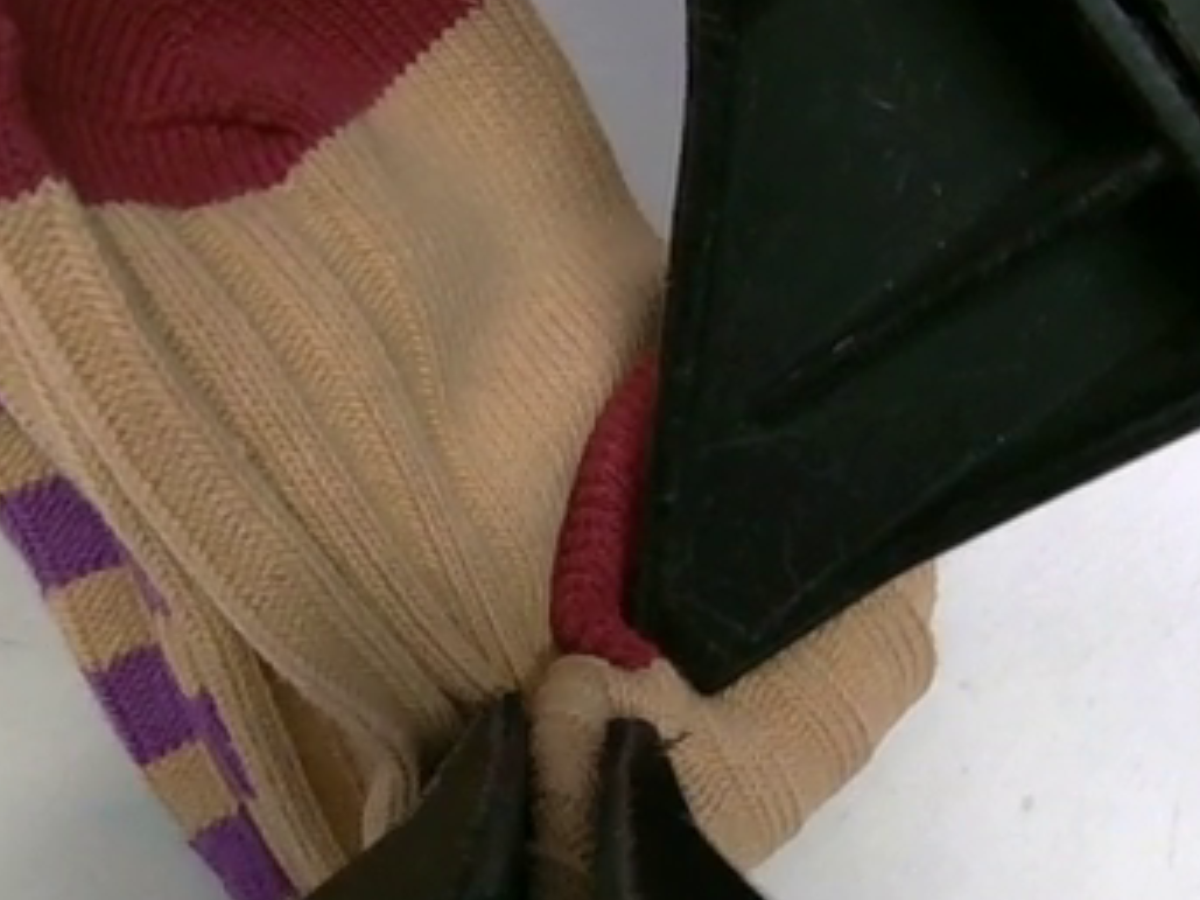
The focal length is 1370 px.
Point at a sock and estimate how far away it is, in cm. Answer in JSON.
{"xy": [183, 117], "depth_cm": 14.3}
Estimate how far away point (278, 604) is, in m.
0.14
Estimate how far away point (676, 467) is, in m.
0.15
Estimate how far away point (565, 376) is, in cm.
15.8
